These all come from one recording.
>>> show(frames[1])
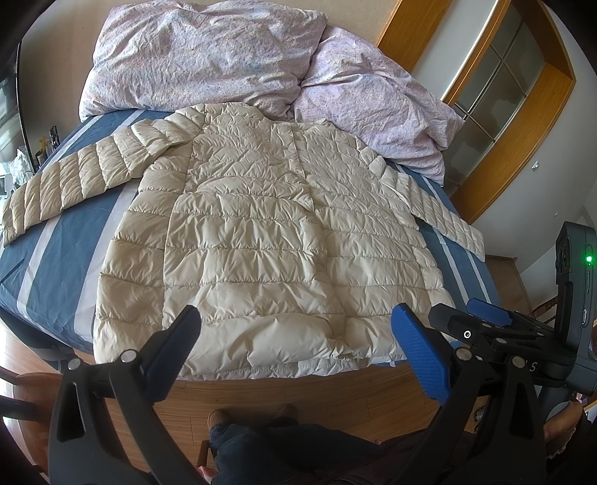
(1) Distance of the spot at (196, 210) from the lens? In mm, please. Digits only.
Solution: 267
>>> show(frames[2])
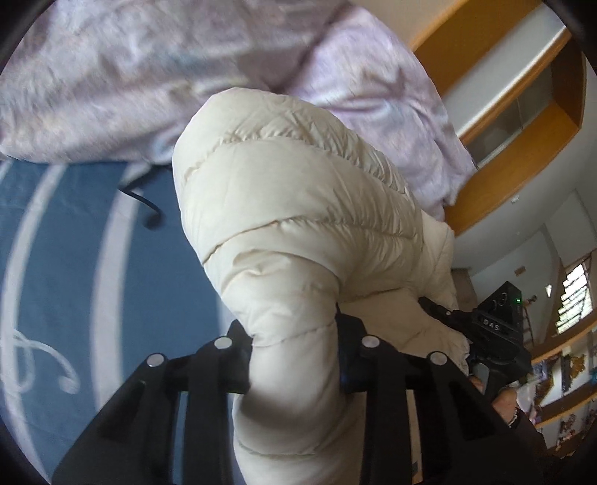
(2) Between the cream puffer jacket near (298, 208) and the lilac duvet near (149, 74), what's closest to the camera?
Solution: cream puffer jacket
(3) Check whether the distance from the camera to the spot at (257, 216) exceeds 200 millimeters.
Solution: no
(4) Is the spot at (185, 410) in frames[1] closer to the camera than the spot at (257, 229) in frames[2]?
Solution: no
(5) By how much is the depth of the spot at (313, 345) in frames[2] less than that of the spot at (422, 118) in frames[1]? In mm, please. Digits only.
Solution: 466
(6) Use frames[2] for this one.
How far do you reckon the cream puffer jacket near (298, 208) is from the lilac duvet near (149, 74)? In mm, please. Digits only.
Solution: 256
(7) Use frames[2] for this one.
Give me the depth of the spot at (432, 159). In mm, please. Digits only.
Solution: 352
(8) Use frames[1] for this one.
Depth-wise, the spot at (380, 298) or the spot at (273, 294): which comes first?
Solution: spot at (273, 294)
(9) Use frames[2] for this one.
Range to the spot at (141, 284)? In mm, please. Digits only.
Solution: 187
